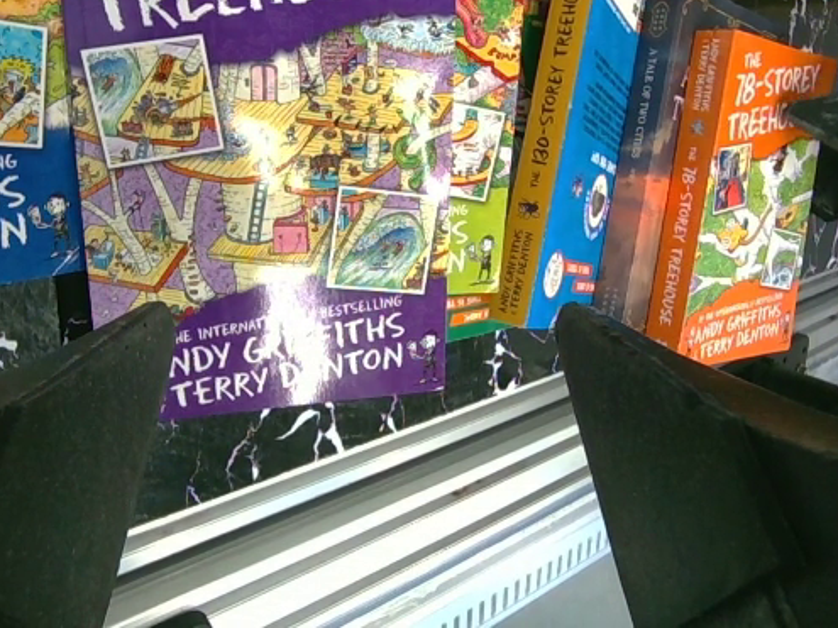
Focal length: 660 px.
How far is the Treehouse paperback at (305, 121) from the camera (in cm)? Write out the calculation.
Actual size ≈ 12.9 cm
Edges: (75, 121), (452, 121)
Apparent size = 452 - 75 = 377 px
Distance from the camera = focal length * actual size / apparent size = 660 * 12.9 / 377 = 22.6 cm
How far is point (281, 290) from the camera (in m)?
0.24
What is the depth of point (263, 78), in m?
0.22
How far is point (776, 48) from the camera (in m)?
0.38
